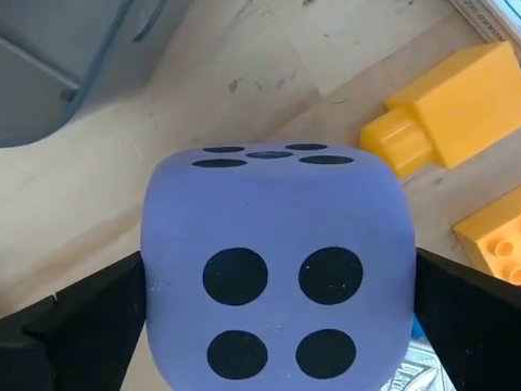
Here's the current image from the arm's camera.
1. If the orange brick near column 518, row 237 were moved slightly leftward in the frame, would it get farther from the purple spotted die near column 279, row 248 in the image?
No.
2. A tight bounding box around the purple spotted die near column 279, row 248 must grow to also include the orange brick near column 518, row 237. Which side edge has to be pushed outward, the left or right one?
Right.
